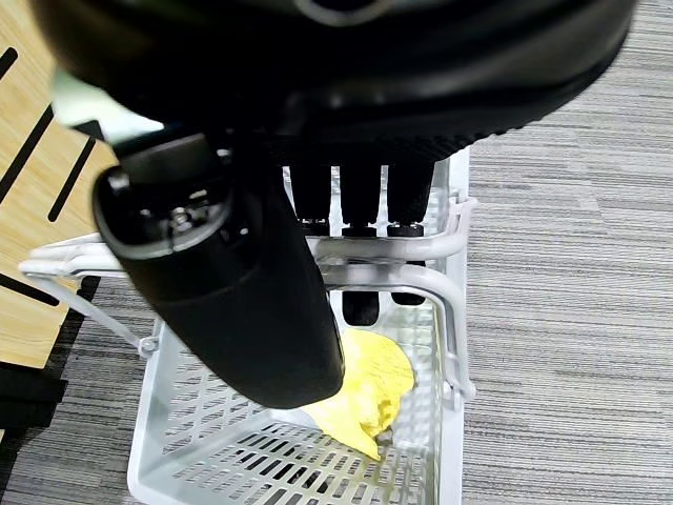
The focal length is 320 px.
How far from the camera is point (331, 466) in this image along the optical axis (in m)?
0.318

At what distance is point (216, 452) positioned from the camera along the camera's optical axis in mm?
330

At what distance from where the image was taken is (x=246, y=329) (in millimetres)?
63

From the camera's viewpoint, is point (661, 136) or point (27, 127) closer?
point (27, 127)

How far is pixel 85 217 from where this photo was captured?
611 mm

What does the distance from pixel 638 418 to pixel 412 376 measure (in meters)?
0.423

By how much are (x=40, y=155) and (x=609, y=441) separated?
3.447 feet

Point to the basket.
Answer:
(285, 463)

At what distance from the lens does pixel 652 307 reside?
0.612 m

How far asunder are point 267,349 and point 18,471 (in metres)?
0.803

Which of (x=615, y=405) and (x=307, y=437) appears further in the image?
(x=615, y=405)

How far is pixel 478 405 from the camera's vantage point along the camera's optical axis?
0.552 metres

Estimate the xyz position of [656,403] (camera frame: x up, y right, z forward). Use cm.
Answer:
(-24.1, 55.3, 53.4)

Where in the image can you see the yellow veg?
(367, 389)

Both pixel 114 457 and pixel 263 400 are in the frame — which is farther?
pixel 114 457

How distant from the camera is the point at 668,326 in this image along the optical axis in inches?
23.31

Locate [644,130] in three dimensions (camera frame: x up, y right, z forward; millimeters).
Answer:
(349, 814, 823)

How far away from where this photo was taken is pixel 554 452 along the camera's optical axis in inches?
20.22

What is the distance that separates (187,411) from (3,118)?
1.706 feet
